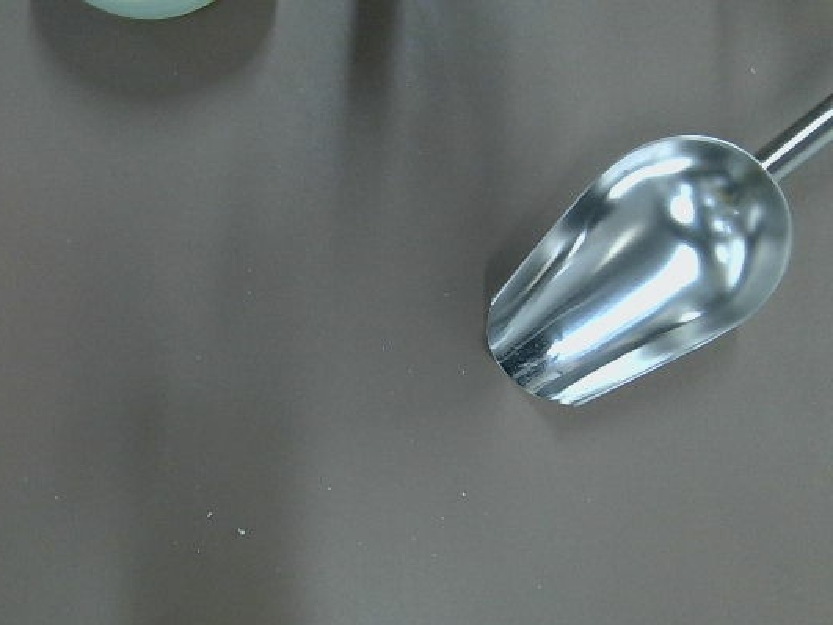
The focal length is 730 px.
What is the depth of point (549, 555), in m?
0.380
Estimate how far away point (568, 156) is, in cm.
38.9
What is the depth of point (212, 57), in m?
0.396
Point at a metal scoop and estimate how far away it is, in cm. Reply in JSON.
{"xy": [670, 250], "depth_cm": 36.0}
